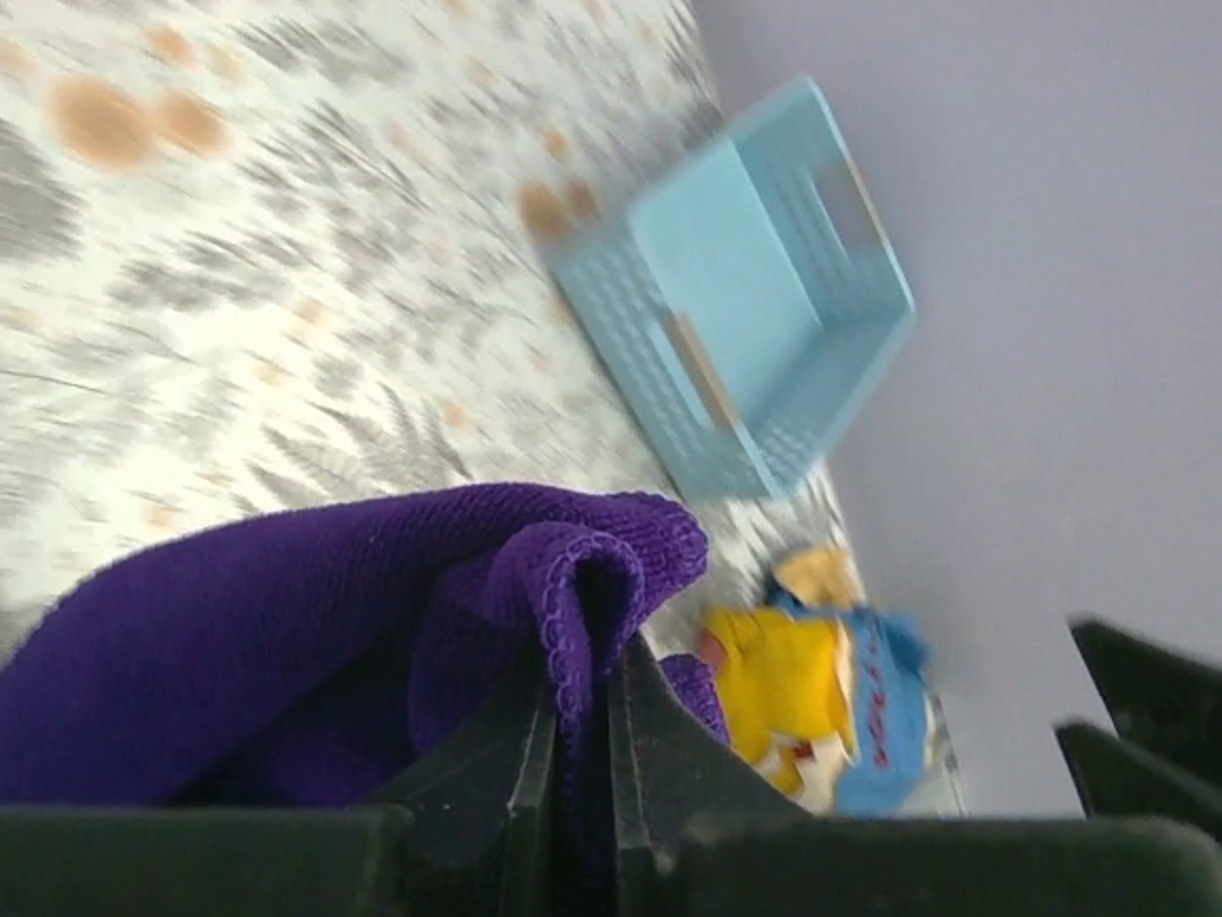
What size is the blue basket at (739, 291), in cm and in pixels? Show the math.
True span ~ 24.0 cm
Edge pixels: (677, 169), (836, 437)
Span in pixels = sqrt((836 - 677)**2 + (437 - 169)**2) = 312 px
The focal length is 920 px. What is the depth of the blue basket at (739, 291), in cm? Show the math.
Depth = focal length * true span / span in pixels = 920 * 24.0 / 312 = 70.8 cm
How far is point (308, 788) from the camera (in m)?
0.157
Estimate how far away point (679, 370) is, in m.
0.556
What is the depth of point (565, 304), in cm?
60.2
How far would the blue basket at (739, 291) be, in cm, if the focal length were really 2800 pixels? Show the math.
Depth = focal length * true span / span in pixels = 2800 * 24.0 / 312 = 215.4 cm
